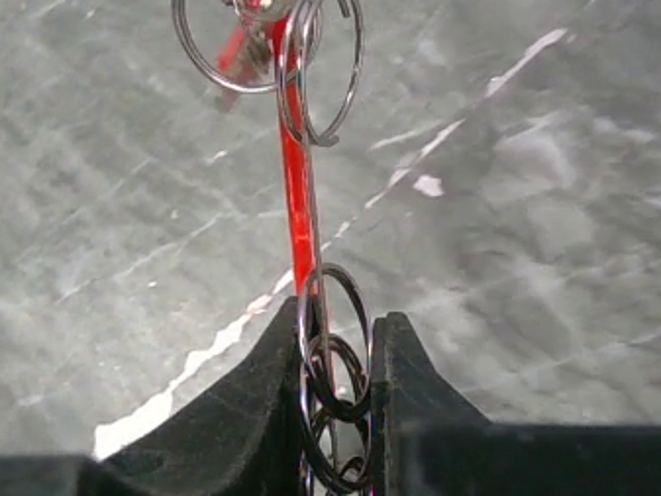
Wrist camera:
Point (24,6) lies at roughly 11.6 in from the camera.
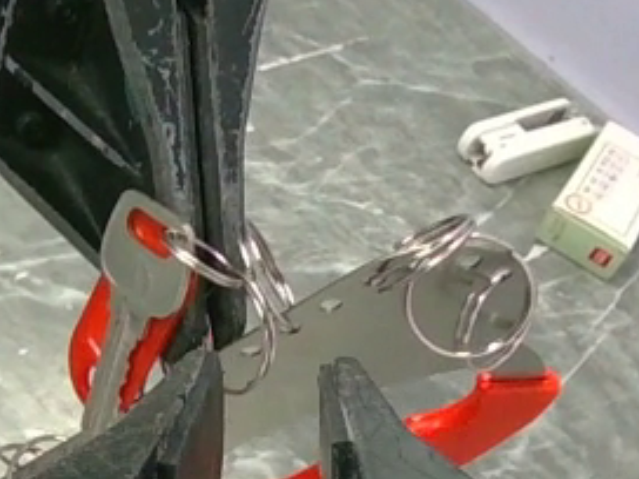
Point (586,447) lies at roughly 19.8 in from the camera.
